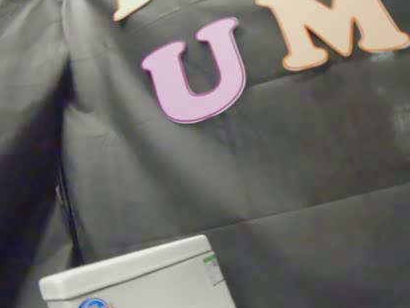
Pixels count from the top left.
**I need to know if the point at (44, 137) is closer than 66 centimeters to the camera.
A. Yes
B. No**
B

**How much more distant from the viewpoint is the point at (166, 3) than the point at (371, 80)?
A. 7 centimeters
B. 47 centimeters
C. 25 centimeters
D. 13 centimeters**
C

**The point at (154, 52) vs the point at (295, 12), which is nearer the lens?
A. the point at (295, 12)
B. the point at (154, 52)**
A

**What's the distance between the point at (154, 52) and the point at (166, 3)?
A. 166 centimeters
B. 82 centimeters
C. 20 centimeters
D. 41 centimeters**
C

**Does the point at (262, 208) appear deeper in the image than the point at (118, 147)?
A. Yes
B. No**
B

**How far does the point at (118, 147) sit from the point at (44, 137)?
A. 14 centimeters
B. 26 centimeters**
B

